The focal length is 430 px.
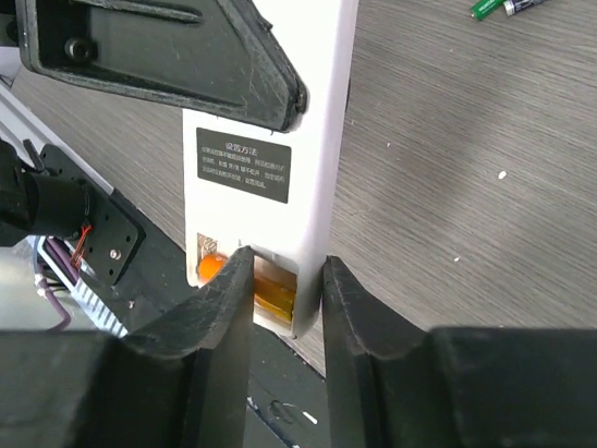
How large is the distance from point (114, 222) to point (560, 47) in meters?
0.402

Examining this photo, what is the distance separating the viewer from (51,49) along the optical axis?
0.122 metres

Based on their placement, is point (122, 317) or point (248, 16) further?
point (122, 317)

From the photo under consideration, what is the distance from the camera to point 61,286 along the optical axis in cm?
47.7

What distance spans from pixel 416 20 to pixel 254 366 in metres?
0.295

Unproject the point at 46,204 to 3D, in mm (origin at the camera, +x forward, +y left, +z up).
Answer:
(400, 239, 19)

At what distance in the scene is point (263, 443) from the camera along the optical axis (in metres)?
0.340

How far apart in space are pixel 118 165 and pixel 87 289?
0.136m

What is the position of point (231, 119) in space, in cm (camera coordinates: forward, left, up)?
(11.4, 1.8, 2.8)

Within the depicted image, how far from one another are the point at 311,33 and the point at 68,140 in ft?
1.556

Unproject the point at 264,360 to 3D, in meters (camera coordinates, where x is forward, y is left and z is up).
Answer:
(0.346, 0.028, -0.109)

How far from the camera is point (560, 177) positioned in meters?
0.258

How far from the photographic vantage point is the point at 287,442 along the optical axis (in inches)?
13.01

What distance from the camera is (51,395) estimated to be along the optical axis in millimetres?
31

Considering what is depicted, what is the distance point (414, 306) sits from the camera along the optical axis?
29.4 cm

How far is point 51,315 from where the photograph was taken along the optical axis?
1.569ft

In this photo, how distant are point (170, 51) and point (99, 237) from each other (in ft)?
1.211

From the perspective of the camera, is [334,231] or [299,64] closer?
[299,64]

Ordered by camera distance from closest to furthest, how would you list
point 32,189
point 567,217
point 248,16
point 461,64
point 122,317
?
point 248,16
point 567,217
point 461,64
point 32,189
point 122,317

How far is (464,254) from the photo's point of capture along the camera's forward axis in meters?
0.281

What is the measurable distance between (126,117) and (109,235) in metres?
0.127

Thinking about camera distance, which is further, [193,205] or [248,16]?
[193,205]

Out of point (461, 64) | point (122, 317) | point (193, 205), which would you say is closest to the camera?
point (193, 205)
